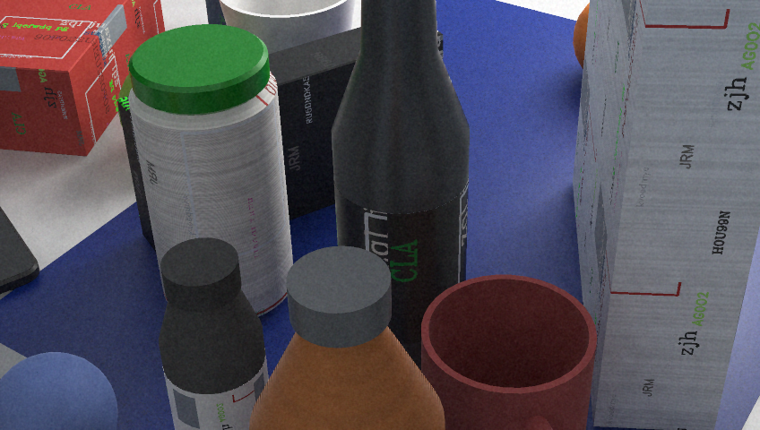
Looking at this photo, what's the depth of the surface at (113,419)? Round it. Don't use digits.
fifty centimetres
Which of the bottle near (210,339) and the jar near (214,150) is the camera farther from?
the jar
Let me know the depth of the surface at (712,239). Round it. Don't use digits.
forty-six centimetres
Which object has the greater depth, the surface at (331,227) or the surface at (404,263)?
the surface at (331,227)
Is the surface at (341,53) less than 84 centimetres from the camera?
yes
